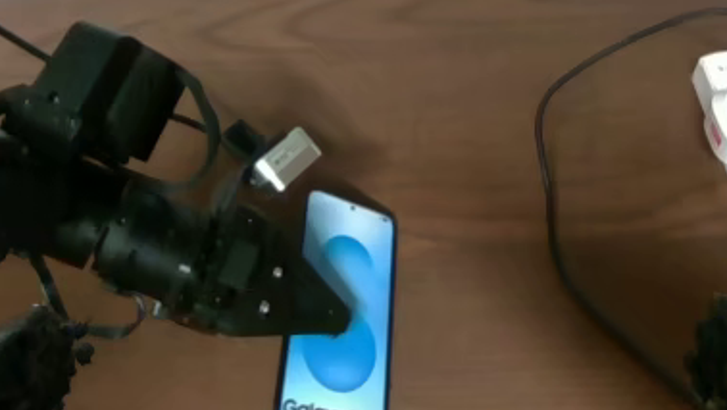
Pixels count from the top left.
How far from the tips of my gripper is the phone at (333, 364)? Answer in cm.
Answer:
30.3
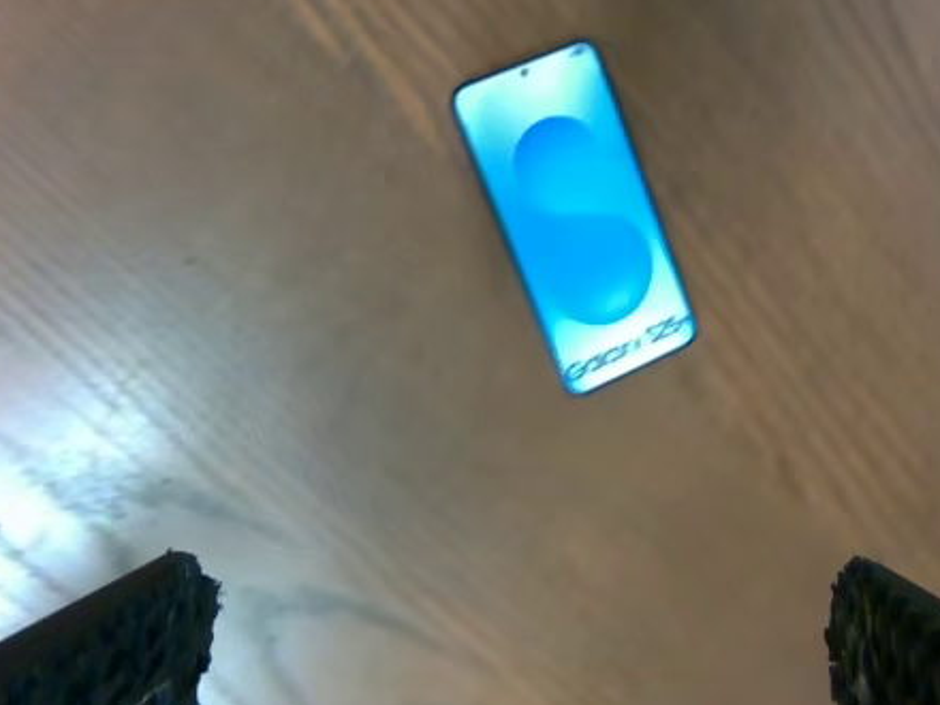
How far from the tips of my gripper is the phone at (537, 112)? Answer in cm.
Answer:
27.0
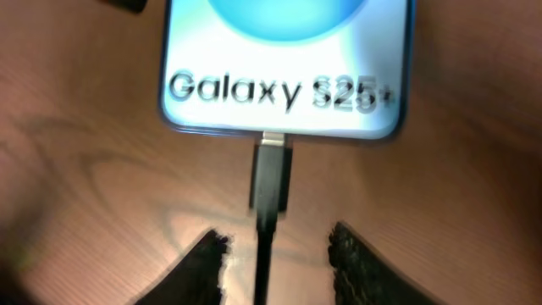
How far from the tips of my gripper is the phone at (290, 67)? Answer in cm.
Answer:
6.1
